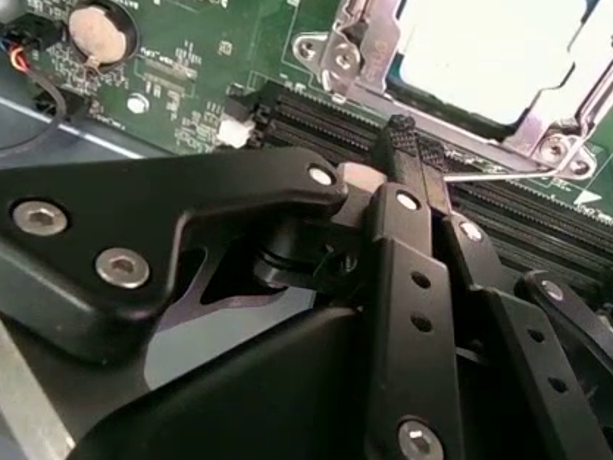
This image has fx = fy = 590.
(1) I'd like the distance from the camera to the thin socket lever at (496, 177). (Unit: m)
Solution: 0.187 m.
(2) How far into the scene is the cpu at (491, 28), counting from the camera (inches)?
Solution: 6.0 in.
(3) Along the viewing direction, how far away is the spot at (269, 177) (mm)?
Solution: 104 mm.
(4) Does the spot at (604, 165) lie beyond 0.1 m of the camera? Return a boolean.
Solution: True
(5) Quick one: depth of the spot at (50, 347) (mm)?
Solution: 73 mm.
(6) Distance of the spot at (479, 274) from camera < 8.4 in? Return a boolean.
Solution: True
